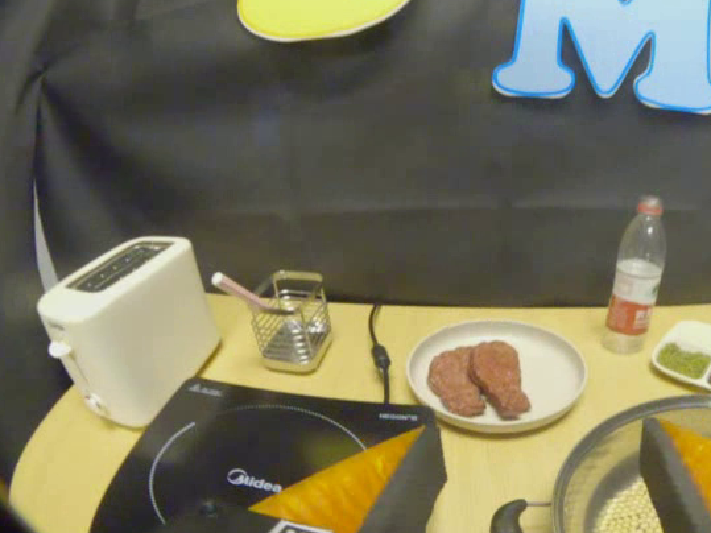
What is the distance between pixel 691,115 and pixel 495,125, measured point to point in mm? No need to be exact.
308

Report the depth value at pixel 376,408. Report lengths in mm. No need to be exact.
395

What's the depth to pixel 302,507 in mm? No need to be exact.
104

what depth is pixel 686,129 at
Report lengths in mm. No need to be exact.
447

